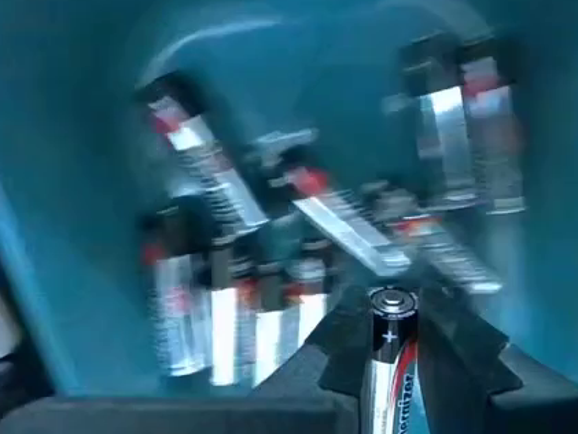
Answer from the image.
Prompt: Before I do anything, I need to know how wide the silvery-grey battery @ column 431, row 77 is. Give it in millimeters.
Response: 15

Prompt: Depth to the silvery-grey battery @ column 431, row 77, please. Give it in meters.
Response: 0.129

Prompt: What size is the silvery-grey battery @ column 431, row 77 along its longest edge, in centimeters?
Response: 5.2

